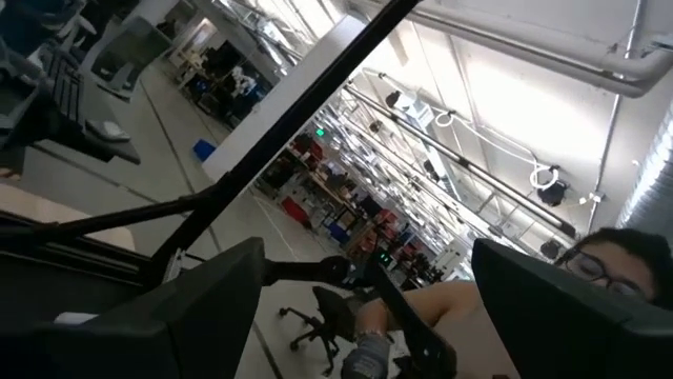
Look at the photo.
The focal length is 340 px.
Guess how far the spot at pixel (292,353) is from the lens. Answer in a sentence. From the lens, the spot at pixel (292,353) is about 2.59m away.
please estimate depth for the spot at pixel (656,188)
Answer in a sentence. The distance between the lens and the spot at pixel (656,188) is 2.14m.
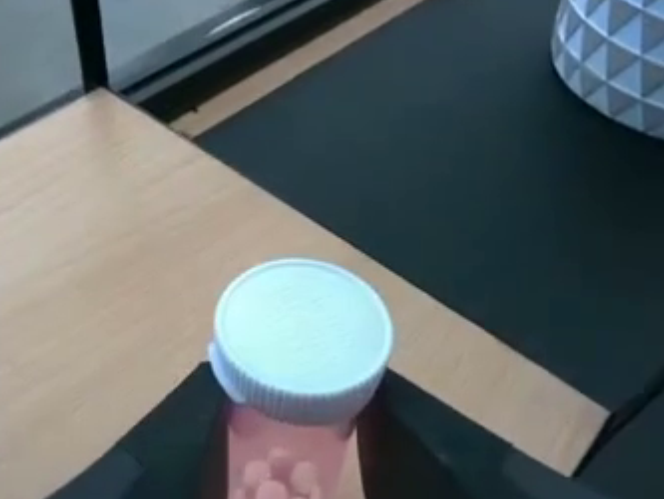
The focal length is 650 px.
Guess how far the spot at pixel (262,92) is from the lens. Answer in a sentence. From the lens, the spot at pixel (262,92) is about 0.32m away.
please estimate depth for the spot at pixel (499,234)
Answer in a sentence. The distance between the lens and the spot at pixel (499,234) is 0.27m.
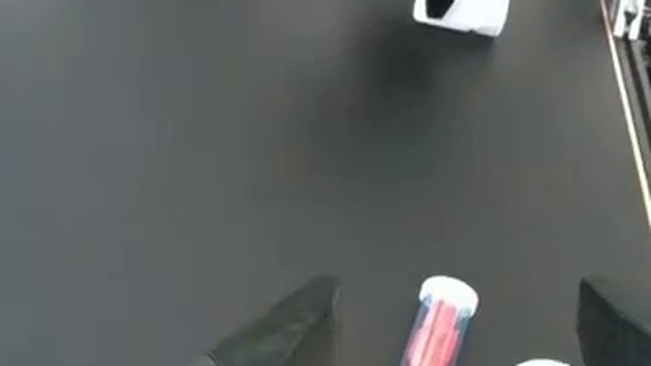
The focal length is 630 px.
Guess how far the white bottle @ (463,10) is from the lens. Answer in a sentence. From the lens, the white bottle @ (463,10) is about 0.42m away.
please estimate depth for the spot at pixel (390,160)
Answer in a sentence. The distance between the lens and the spot at pixel (390,160) is 0.36m.
